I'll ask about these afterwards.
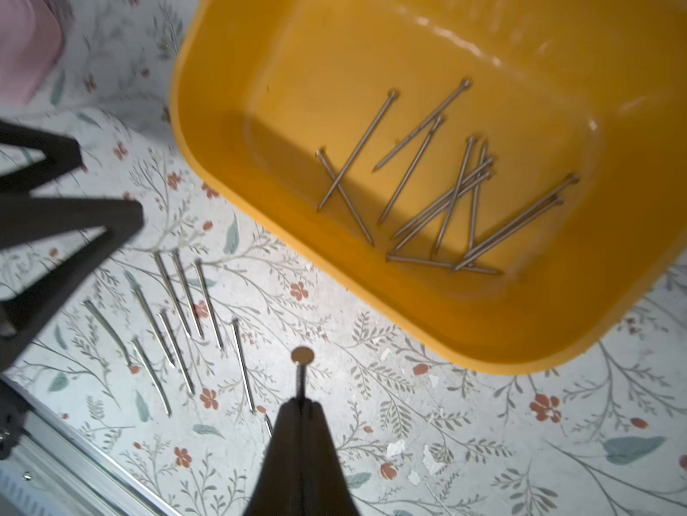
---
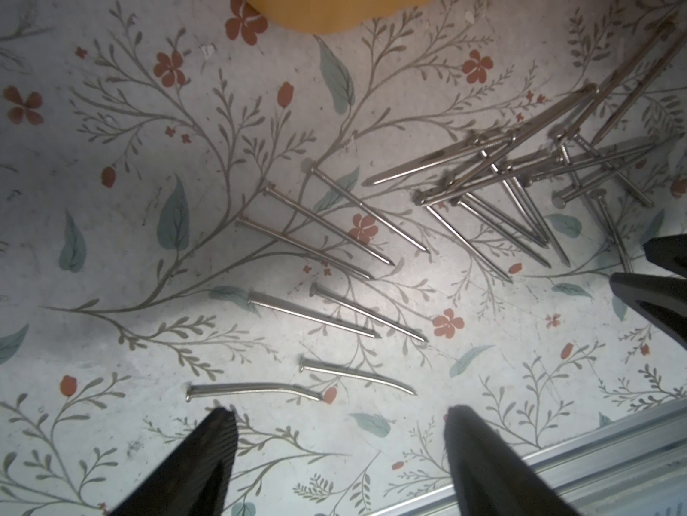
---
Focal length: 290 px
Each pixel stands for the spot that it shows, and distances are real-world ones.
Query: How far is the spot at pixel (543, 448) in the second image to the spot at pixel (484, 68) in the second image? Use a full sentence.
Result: The vector from the spot at pixel (543, 448) in the second image to the spot at pixel (484, 68) in the second image has a length of 22.8 cm.
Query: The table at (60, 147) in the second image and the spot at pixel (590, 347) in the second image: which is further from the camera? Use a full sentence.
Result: Between the table at (60, 147) in the second image and the spot at pixel (590, 347) in the second image, the more distant from the lens is the spot at pixel (590, 347) in the second image.
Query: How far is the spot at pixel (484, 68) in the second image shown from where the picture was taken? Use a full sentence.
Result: Seen from the camera, the spot at pixel (484, 68) in the second image shown lies at a depth of 13.5 cm.
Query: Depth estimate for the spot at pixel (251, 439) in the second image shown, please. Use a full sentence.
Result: The spot at pixel (251, 439) in the second image shown sits 16.4 cm from the camera.
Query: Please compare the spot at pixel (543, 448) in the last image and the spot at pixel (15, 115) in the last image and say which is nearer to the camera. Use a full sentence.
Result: For the spot at pixel (543, 448) in the last image versus the spot at pixel (15, 115) in the last image, closer to the camera is the spot at pixel (15, 115) in the last image.
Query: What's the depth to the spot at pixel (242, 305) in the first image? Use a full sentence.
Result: The distance from the camera to the spot at pixel (242, 305) in the first image is 23.0 cm.
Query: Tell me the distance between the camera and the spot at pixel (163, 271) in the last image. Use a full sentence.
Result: The spot at pixel (163, 271) in the last image appears at a camera distance of 13.4 cm.
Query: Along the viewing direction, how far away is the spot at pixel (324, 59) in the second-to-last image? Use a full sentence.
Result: The range from the camera to the spot at pixel (324, 59) in the second-to-last image is 20.0 cm.
